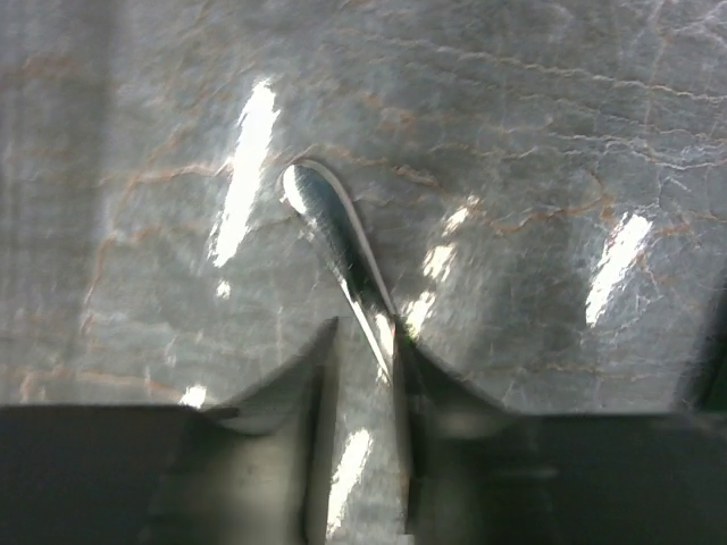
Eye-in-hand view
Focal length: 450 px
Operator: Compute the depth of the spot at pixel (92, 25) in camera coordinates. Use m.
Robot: about 0.132m
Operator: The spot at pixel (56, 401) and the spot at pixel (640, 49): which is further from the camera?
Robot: the spot at pixel (56, 401)
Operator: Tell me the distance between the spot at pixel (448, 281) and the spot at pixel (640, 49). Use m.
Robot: about 0.095m
